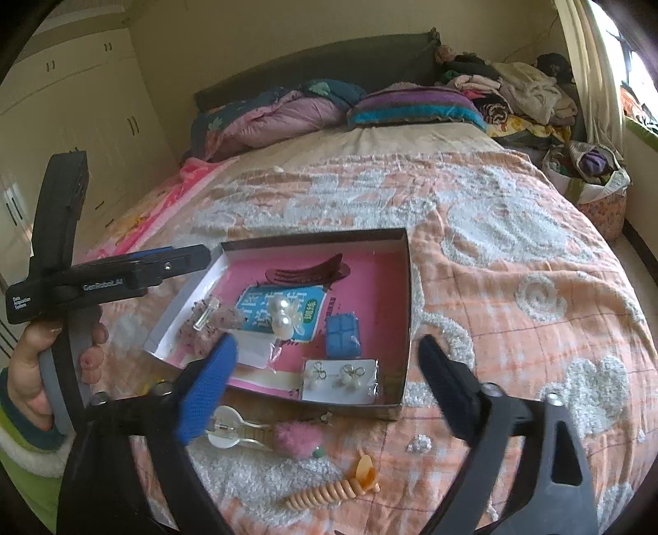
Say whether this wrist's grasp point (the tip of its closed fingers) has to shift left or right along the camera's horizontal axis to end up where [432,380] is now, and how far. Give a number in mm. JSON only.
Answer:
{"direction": "right", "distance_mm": 41}

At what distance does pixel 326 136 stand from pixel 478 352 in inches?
42.96

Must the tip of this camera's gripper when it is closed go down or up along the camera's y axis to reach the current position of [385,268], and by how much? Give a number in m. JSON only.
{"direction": "up", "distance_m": 0.039}

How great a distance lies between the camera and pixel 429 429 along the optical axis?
162 mm

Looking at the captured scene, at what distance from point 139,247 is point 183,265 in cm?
68.2

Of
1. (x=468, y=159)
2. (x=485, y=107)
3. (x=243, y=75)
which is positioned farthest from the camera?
(x=243, y=75)

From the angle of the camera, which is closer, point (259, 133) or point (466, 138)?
point (466, 138)

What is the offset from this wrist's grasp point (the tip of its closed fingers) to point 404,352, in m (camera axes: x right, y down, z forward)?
(0.065, 0.033, 0.070)

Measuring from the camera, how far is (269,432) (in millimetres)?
184

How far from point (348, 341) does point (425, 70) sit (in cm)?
200.5

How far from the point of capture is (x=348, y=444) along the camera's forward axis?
17.3 cm

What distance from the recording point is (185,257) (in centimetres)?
16.0

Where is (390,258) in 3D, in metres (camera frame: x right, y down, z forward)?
(0.083, -0.015, 0.322)

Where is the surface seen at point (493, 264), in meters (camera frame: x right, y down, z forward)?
(0.209, -0.007, 0.268)

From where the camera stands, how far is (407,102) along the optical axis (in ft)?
2.900

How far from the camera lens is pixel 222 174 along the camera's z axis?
3.261 feet

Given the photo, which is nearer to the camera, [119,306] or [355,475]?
[355,475]

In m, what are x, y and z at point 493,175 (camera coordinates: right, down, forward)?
(0.367, -0.208, 0.441)

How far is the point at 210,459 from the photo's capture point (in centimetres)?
17.6

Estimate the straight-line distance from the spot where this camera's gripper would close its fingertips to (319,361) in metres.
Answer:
0.097

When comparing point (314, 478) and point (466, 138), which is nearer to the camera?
point (314, 478)

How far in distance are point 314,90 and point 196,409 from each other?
1.376 m

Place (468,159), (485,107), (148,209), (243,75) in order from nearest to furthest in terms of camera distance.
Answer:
(468,159) < (148,209) < (485,107) < (243,75)

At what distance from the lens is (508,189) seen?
390mm

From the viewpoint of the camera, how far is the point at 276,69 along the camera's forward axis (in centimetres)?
155.3

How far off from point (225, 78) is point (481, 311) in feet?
8.543

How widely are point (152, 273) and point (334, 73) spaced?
2024 mm
